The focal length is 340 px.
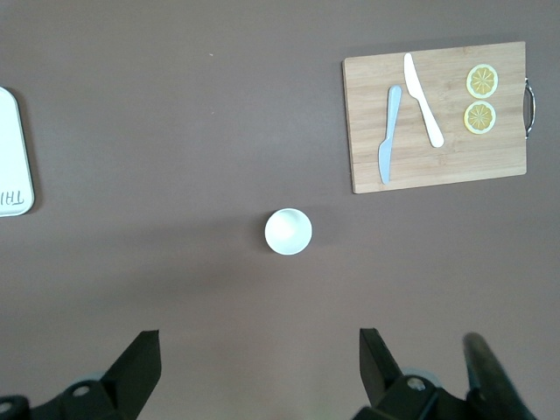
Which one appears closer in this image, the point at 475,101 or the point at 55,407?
the point at 55,407

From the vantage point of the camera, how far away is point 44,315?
0.629 metres

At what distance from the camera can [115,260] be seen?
62.3 centimetres

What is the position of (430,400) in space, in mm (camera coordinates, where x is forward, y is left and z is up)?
(97, -43, -54)

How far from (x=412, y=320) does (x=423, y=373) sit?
11.8cm

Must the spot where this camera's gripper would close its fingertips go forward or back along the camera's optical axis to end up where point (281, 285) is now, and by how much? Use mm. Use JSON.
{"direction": "forward", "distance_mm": 484}

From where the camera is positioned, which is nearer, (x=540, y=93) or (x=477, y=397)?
(x=477, y=397)

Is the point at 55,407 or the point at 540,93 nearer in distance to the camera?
the point at 55,407

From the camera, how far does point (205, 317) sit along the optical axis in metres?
0.647

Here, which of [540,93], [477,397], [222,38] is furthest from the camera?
[540,93]

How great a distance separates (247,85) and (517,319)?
0.706m

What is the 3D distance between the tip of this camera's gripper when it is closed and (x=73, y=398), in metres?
0.082

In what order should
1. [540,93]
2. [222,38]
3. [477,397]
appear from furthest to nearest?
[540,93] > [222,38] > [477,397]

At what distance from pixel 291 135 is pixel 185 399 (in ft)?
1.819

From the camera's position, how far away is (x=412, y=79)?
0.599 meters

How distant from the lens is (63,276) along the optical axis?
2.040 feet

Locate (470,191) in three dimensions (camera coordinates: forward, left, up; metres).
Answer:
(0.643, -0.359, 0.039)

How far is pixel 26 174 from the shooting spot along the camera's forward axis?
0.589m

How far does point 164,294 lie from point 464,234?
587 millimetres

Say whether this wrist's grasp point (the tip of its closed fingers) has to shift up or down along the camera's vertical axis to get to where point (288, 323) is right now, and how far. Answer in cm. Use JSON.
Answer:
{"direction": "down", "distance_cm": 15.8}

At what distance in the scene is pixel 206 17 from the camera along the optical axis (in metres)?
0.577

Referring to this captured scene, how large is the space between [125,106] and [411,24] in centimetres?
52.6

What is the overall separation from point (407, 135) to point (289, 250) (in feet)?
0.980

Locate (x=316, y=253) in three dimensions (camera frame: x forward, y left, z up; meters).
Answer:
(0.643, -0.065, -0.079)

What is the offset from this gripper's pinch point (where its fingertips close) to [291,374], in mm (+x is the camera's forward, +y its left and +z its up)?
(508, -30, -265)

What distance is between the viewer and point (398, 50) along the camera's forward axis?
60.2cm

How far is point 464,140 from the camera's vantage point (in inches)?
24.43
